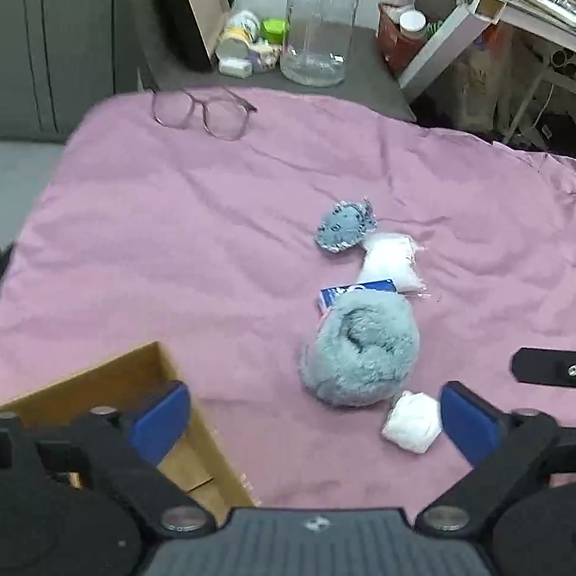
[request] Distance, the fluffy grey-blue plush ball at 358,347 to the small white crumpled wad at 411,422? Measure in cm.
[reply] 7.3 centimeters
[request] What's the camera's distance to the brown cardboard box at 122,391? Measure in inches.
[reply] 10.7 inches
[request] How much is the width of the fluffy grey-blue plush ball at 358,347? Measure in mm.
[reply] 75 millimeters
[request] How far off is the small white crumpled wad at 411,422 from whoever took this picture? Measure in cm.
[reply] 32.8 centimeters
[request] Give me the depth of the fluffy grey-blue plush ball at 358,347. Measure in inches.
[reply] 13.0 inches
